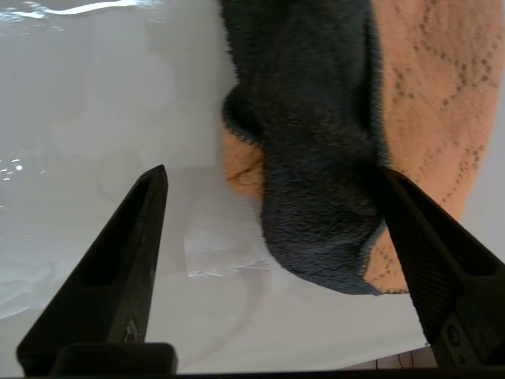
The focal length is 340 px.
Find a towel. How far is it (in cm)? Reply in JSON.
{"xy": [393, 63], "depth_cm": 12.3}
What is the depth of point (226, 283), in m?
0.18
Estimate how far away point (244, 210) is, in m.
0.17
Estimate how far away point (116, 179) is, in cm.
14.6
